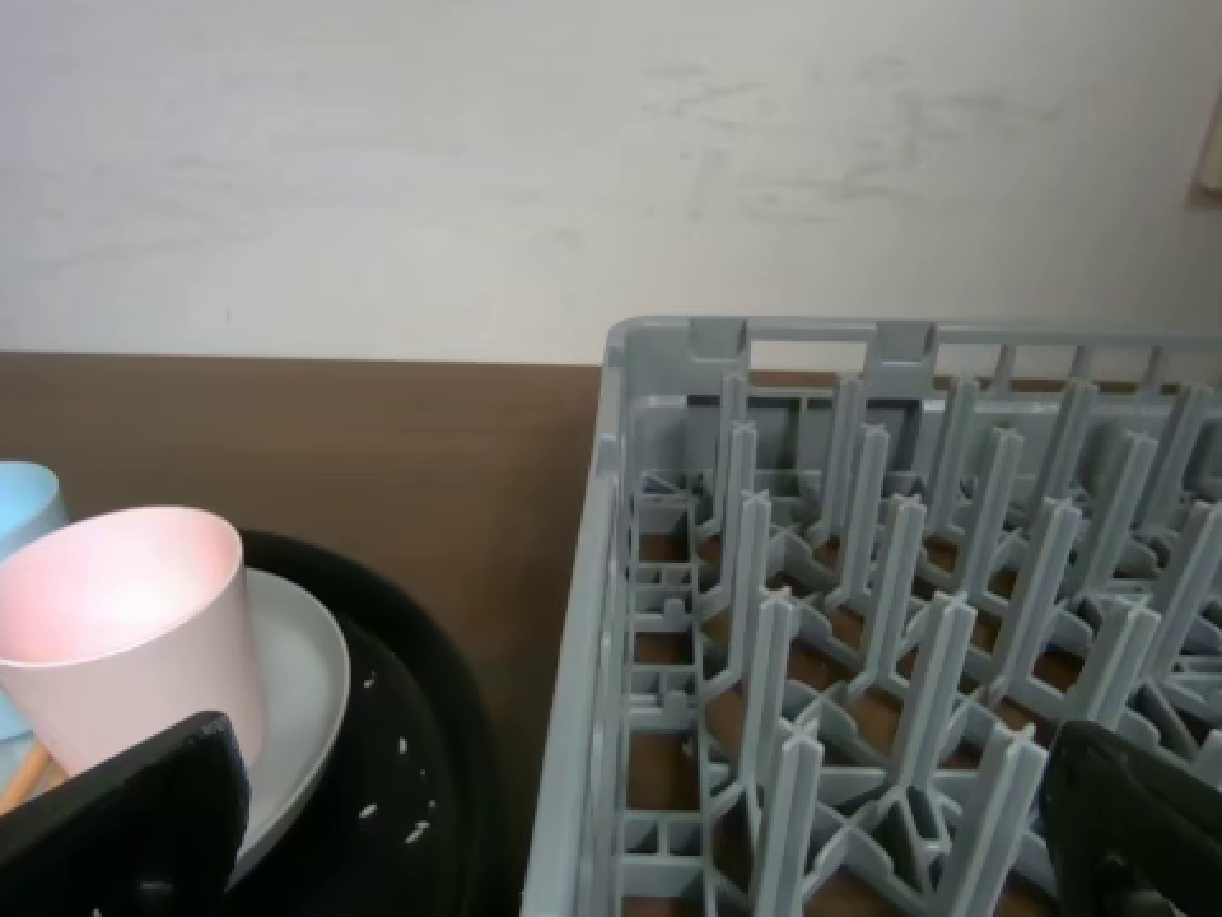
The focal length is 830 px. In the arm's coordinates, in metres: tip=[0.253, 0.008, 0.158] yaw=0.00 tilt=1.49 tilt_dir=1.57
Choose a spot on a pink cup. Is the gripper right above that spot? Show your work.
Pink cup: pixel (105, 622)
Spot straight below the gripper: below the image
Offset right in the image ≈ -0.183 m
Offset up in the image ≈ 0.151 m
Image right, in the arm's axes = (cos(yaw), sin(yaw)) = (cos(0.00), sin(0.00)) = (1.000, 0.000)
Image up, in the arm's axes = (-sin(yaw), cos(yaw)) = (0.000, 1.000)
Move = offset right * image right + offset up * image up = -0.183 * (1.000, 0.000) + 0.151 * (0.000, 1.000) = (-0.183, 0.151) m
New position = tip + move = (0.253, 0.008) + (-0.183, 0.151) = (0.070, 0.159) m
Distance to move = sqrt((-0.183)^2 + 0.151^2) = 0.237 m
Lined up (within 0.02 m)? 0.237 >= 0.02, so no
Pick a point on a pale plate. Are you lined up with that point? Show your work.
Pale plate: pixel (301, 658)
Spot straight below the gripper: below the image
Offset right in the image ≈ -0.137 m
Offset up in the image ≈ 0.186 m
Image right, in the arm's axes = (cos(yaw), sin(yaw)) = (cos(0.00), sin(0.00)) = (1.000, 0.000)
Image up, in the arm's axes = (-sin(yaw), cos(yaw)) = (0.000, 1.000)
Move = offset right * image right + offset up * image up = -0.137 * (1.000, 0.000) + 0.186 * (0.000, 1.000) = (-0.137, 0.186) m
New position = tip + move = (0.253, 0.008) + (-0.137, 0.186) = (0.116, 0.194) m
Distance to move = sqrt((-0.137)^2 + 0.186^2) = 0.231 m
Lined up (within 0.02 m)? 0.231 >= 0.02, so no
